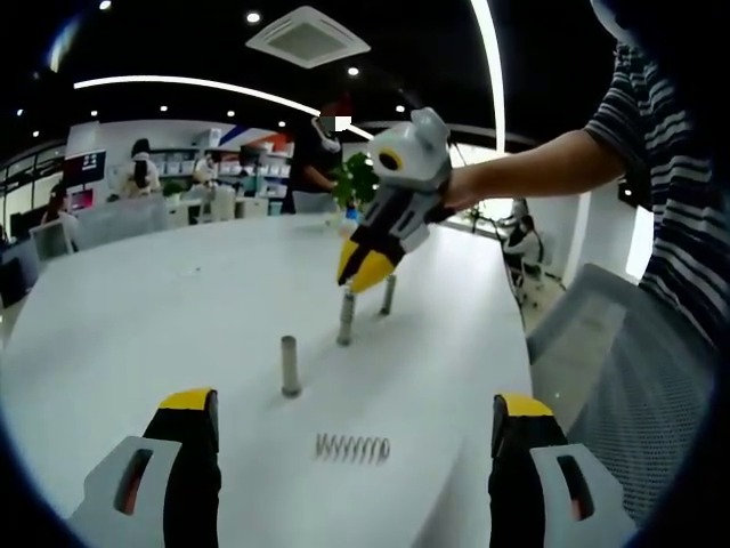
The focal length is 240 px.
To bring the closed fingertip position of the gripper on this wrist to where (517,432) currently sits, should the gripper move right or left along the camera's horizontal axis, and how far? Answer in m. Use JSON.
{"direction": "right", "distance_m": 0.053}

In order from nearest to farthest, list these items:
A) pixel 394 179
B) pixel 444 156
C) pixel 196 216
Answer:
pixel 444 156, pixel 394 179, pixel 196 216

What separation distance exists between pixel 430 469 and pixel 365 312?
0.791 feet

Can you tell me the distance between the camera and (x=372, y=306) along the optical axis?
0.37 m

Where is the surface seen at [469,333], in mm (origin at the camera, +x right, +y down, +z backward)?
(158, 73, -320)

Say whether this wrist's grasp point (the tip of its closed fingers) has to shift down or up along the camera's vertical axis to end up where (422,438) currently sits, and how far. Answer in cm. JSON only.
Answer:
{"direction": "down", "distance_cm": 6.4}

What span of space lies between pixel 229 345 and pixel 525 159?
0.41 m

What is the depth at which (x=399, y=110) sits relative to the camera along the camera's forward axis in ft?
12.78

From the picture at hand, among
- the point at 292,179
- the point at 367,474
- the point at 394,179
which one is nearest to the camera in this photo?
the point at 367,474

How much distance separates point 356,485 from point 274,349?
0.17 metres

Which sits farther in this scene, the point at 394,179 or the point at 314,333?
the point at 314,333

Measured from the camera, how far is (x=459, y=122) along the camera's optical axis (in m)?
3.72

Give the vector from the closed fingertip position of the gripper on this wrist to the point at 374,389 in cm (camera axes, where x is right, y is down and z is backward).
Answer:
(1.0, 4.0, -9.3)

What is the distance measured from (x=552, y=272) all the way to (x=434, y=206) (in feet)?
16.96

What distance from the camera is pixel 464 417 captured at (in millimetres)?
178

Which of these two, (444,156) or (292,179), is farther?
(292,179)

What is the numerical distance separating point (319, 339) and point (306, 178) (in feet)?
4.38

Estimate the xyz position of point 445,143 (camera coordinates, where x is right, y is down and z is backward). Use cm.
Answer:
(8.3, -13.6, -19.5)

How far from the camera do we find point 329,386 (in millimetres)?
205

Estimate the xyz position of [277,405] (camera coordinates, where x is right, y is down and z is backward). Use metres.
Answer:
(-0.068, 0.101, -0.173)

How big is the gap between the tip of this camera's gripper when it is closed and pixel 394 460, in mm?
75

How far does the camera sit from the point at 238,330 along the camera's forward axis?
0.26 metres

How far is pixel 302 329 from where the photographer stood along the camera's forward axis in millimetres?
286

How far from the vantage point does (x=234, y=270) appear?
43.9 centimetres

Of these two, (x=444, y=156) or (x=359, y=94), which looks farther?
(x=359, y=94)

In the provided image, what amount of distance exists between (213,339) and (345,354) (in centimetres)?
15.2

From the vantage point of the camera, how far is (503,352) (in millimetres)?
278
